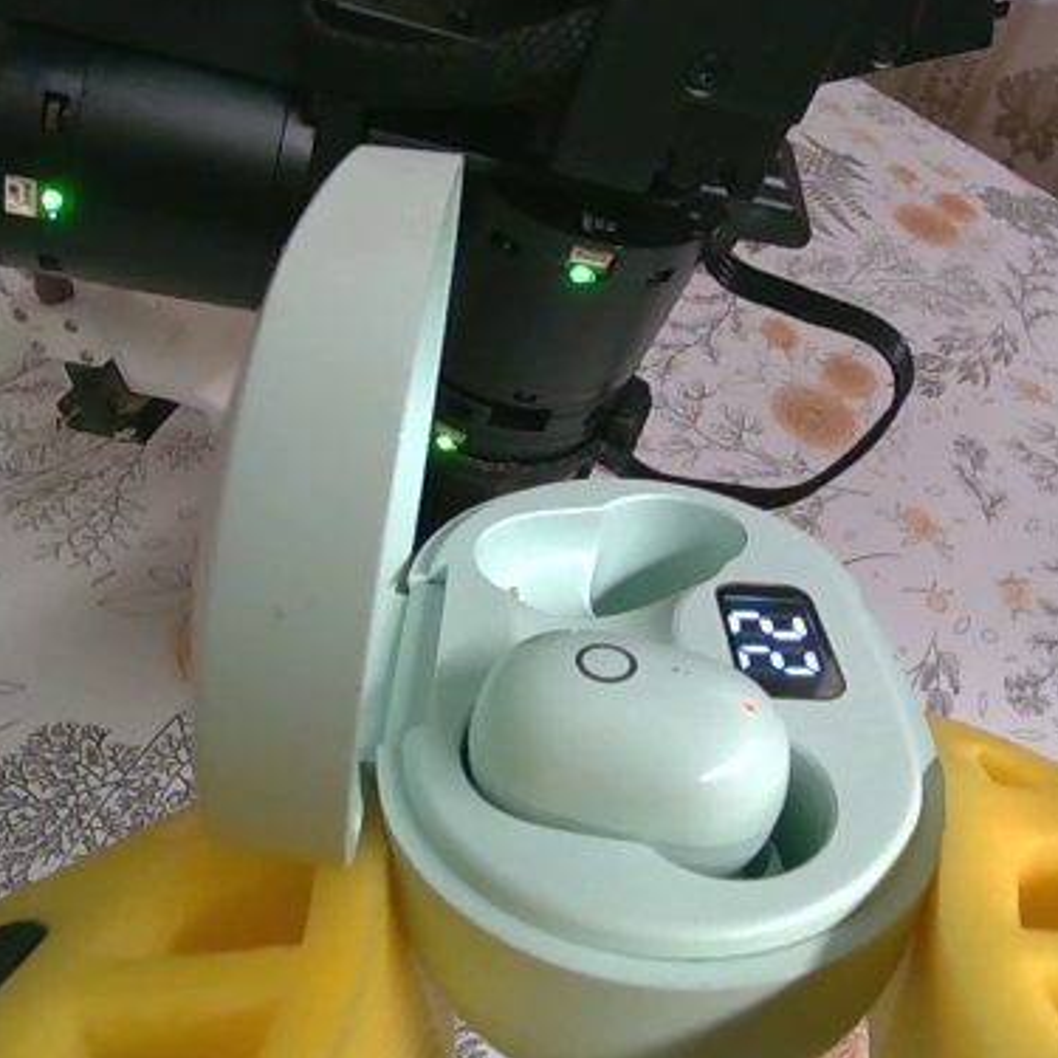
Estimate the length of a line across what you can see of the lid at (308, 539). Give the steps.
True span ~ 4.5 cm
Edges: (256, 842), (376, 150)
Span in pixels = sqrt((376 - 256)**2 + (842 - 150)**2) = 702 px
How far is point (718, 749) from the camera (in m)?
0.068
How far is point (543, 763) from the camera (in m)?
0.067
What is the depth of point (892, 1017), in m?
0.071
